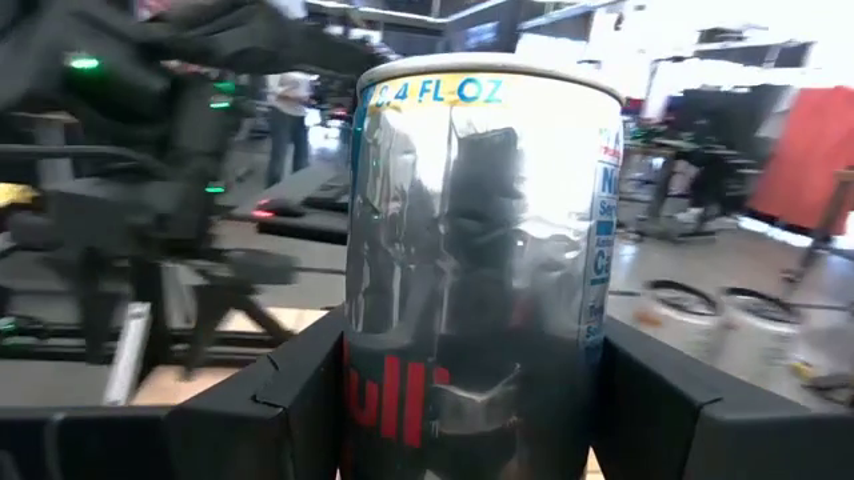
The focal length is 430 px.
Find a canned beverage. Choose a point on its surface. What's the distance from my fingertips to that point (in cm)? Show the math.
Where the fingertips would meet: pixel (464, 315), depth ≈ 10.9 cm
Canned beverage: pixel (475, 254), depth ≈ 6.7 cm
Ahead = object depth - fingertip depth = 6.7 - 10.9 = -4.2 cm
Right of the fingertips ≈ -0.2 cm
Down from the fingertips ≈ -1.7 cm
Straight-line distance = sqrt(ahead^2 + right^2 + down^2) = sqrt((-4.2)^2 + (-0.2)^2 + (-1.7)^2) = 4.5 cm
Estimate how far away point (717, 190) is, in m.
4.68
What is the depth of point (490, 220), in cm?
6.6
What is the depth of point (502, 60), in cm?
6.6
